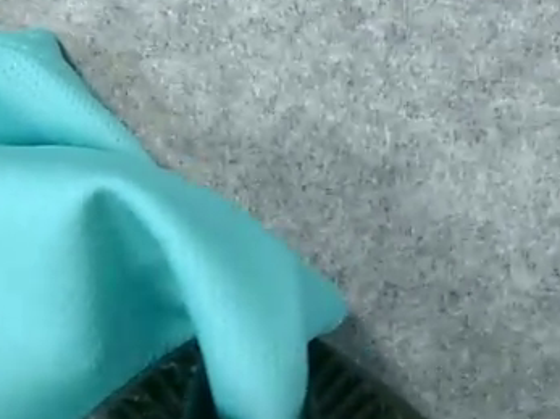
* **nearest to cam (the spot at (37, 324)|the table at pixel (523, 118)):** the spot at (37, 324)
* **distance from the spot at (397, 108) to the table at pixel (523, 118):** 26 mm
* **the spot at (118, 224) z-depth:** 131 mm
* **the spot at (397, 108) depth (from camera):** 158 mm
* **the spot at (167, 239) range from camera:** 124 mm
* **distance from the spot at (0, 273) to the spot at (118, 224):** 23 mm
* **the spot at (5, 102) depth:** 144 mm
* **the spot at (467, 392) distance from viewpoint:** 143 mm
